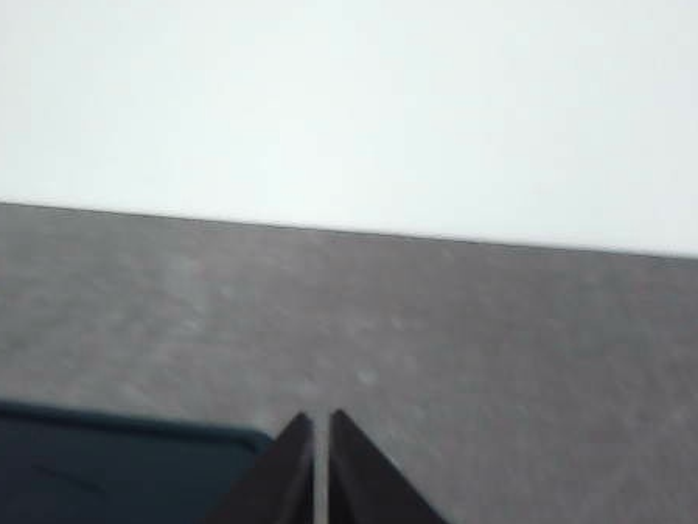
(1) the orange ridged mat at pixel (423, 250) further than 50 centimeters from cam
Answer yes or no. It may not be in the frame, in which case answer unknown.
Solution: unknown
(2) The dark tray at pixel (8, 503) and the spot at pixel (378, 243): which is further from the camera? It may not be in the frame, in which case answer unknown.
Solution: spot at pixel (378, 243)
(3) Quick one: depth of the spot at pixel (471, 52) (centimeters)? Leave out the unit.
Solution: 65.2
